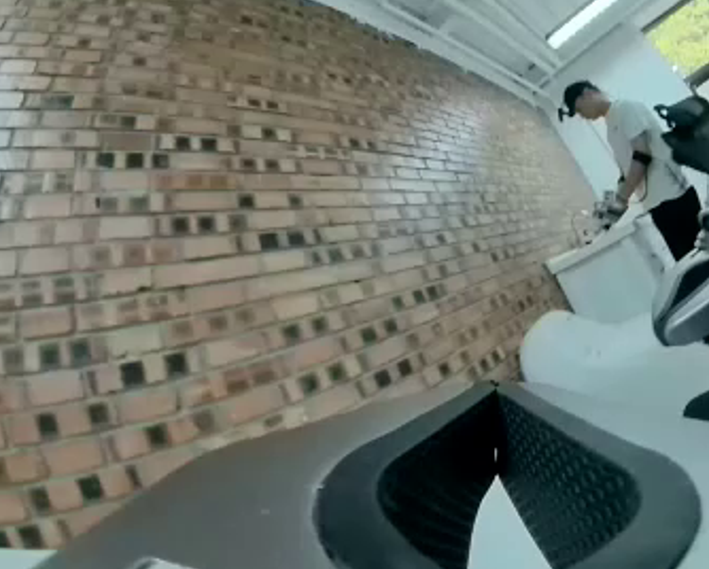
**Checking: how far is point 555,45 from point 442,192?
1. 1.35 meters
2. 2.13 meters**
2

**Depth comparison between point 268,105 and point 527,145: which is farther?
1. point 268,105
2. point 527,145**
2

**Check whether the distance from the camera to point 442,192 is below 0.72 meters.
1. Yes
2. No**
2

**Can you tell if point 555,45 is closer to the camera than point 228,417?
1. No
2. Yes**
1

**Find the distance between point 355,136 and the camera.
1. 1.15 meters
2. 2.09 meters**
1

**If I'm looking through this camera, how far away is point 336,69?
1. 1.24 meters
2. 2.25 meters
3. 0.68 meters**
1

